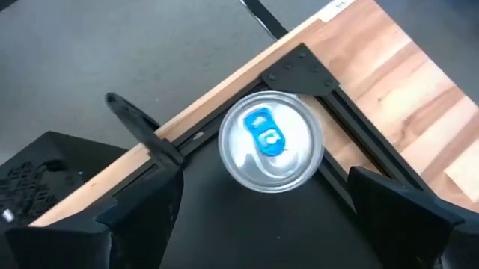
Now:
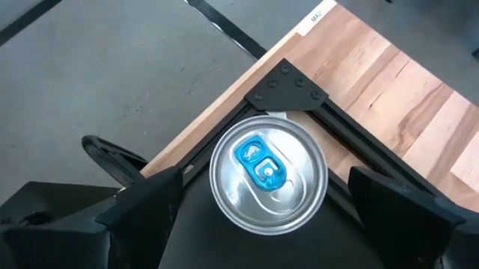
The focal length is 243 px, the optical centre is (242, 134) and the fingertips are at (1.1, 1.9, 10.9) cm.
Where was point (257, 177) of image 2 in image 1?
[260, 143]
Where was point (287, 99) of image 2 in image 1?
[299, 83]
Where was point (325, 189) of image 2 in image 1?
[317, 160]
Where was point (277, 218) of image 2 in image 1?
[274, 180]
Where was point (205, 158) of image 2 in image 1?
[214, 128]
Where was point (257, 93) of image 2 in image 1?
[271, 73]
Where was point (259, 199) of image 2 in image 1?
[261, 162]
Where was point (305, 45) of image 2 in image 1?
[325, 32]
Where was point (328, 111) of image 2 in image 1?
[337, 99]
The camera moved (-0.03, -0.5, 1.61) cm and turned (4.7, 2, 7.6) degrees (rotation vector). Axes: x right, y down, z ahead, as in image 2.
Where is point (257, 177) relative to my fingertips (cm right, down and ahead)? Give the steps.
In image 1: (260, 143)
Lens distortion: small
With the camera's turn undone = (260, 143) rotated by (-4.7, -2, -7.6) degrees = (254, 161)
Parallax in y = 161 - 177 = -16 px
Pixels from centre = 161 - 134 = 27 px
Depth = (focal length * move down - pixels from centre * move ahead) / parallax = (243 * (-0.5) - 27 * 1.61) / (-16) = (-121.5 - 43.47) / (-16) = -164.97 / (-16) = 10.3 cm
Right of the camera = (x - centre x) * depth / focal length = (257 - 242) * 10.3 / 243 = 0.6 cm
Down from the camera = (y - centre y) * depth / focal length = (177 - 134) * 10.3 / 243 = 1.8 cm
Offset = (right, down, depth) - fingertips = (0.6, 1.8, 10.3) - (1.1, 1.9, 10.9) = (-0.5, -0.1, -0.6) cm
Would the fingertips close on that exact spot? yes
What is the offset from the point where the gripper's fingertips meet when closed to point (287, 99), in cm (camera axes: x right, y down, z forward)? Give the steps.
In image 1: (299, 83)
Lens distortion: small
With the camera's turn undone = (299, 83) rotated by (-4.7, -2, -7.6) degrees = (284, 97)
Parallax in x = 284 - 287 = -3 px, too small to triangulate
Estimated depth: about 23.5 cm
Right of the camera = (x - centre x) * depth / focal length = (287 - 242) * 23.5 / 243 = 4.4 cm
Down from the camera = (y - centre y) * depth / focal length = (99 - 134) * 23.5 / 243 = -3.4 cm
Offset = (right, down, depth) - fingertips = (4.4, -3.4, 23.5) - (1.1, 1.9, 10.9) = (3.3, -5.3, 12.6) cm
Would the fingertips close on that exact spot? no
